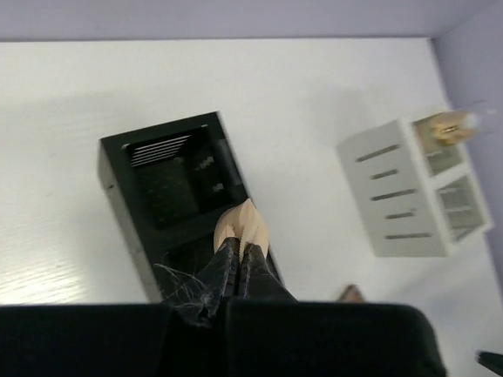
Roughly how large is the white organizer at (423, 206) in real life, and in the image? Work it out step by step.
Physical span ~ 18.4 cm
Edge pixels: (391, 122), (440, 255)
Apparent span = sqrt((440 - 391)**2 + (255 - 122)**2) = 142 px
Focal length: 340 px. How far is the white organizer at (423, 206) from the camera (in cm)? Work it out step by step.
Depth = focal length * physical span / apparent span = 340 * 18.4 / 142 = 44.1 cm
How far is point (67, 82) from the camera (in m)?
0.383
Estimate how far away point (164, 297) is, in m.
0.279
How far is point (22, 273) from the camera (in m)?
0.343
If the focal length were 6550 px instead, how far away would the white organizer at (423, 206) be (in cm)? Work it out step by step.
Depth = focal length * physical span / apparent span = 6550 * 18.4 / 142 = 848.7 cm
